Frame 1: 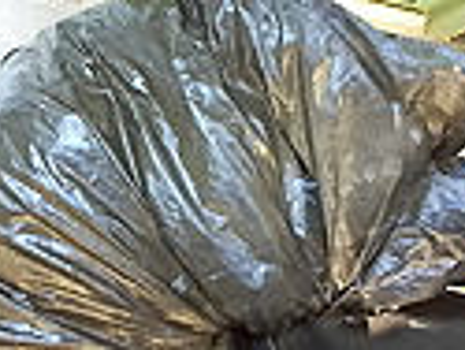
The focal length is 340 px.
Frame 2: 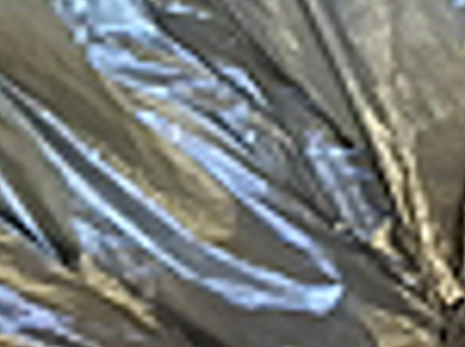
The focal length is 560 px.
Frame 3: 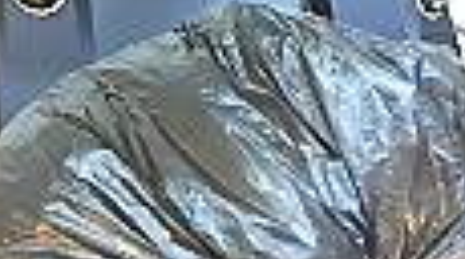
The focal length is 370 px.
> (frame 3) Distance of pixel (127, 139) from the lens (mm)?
approx. 137 mm
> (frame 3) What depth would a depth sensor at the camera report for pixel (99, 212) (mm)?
approx. 123 mm
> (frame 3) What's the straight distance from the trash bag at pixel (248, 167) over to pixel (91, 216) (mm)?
approx. 55 mm
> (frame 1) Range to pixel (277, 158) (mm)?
approx. 129 mm
